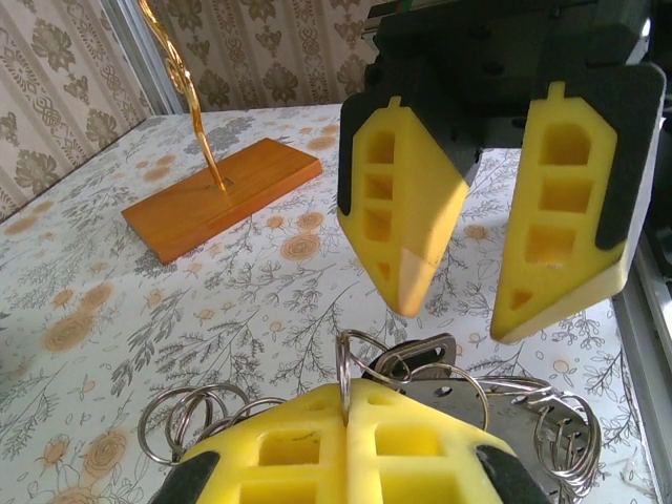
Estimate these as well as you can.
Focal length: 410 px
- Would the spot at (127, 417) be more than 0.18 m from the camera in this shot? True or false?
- True.
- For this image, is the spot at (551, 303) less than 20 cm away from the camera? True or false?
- True.
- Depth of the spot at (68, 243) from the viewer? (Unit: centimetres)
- ~47.6 cm.
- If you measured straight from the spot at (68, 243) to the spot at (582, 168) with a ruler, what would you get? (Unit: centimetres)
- ~53.6 cm.
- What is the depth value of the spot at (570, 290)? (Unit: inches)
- ~3.7 in.
